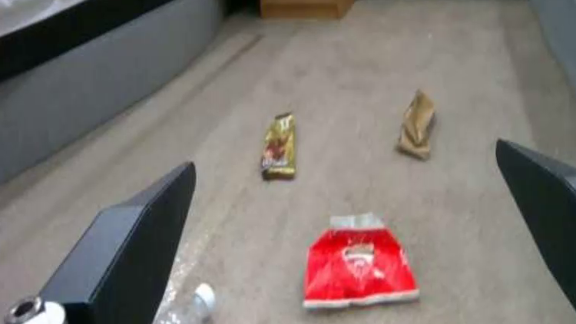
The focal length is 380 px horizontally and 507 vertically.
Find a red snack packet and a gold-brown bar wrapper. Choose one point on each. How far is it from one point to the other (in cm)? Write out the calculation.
Red snack packet: at (356, 262), depth ≈ 55.1 cm
Gold-brown bar wrapper: at (279, 157), depth ≈ 84.1 cm
Difference across the image ≈ 16.9 cm
Depth difference = 84.1 − 55.1 = 29.0 cm
Total distance = √(difference across the image² + depth difference²) = √(16.9² + 29.0²) = 33.6 cm
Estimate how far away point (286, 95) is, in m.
1.13
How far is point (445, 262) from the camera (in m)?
0.59
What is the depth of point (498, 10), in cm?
162.7
